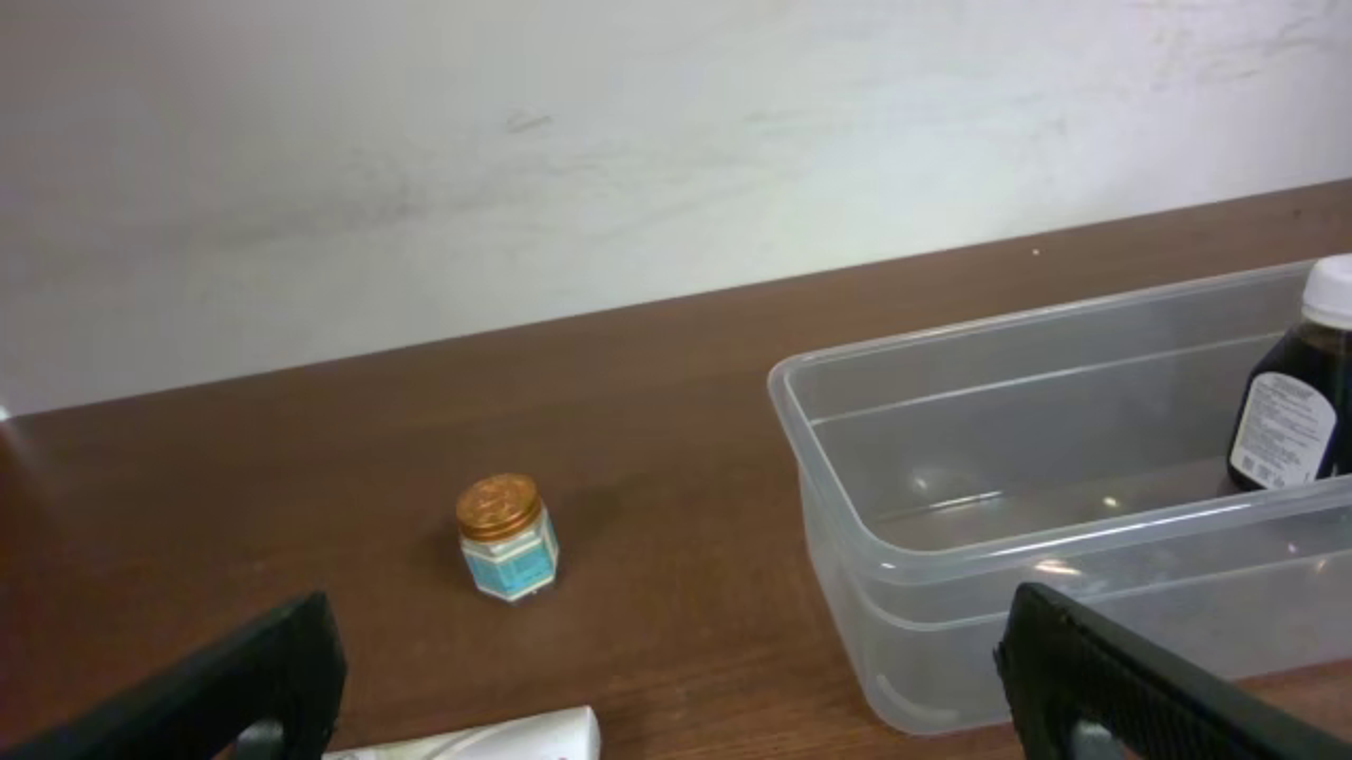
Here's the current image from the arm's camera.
- In cm, what is the displacement from the camera's optical center to the jar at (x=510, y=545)? Use the axes x forward, y right, z up.
= (31.5, -7.7, -7.5)
